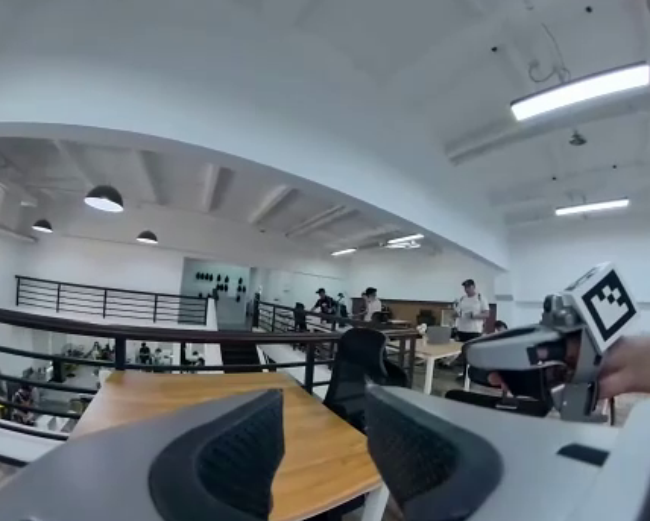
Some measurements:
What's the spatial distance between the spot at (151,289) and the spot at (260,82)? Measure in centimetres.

596 cm.

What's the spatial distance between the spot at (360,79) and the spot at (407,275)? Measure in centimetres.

515 cm.

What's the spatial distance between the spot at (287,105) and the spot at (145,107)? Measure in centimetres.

110 cm.

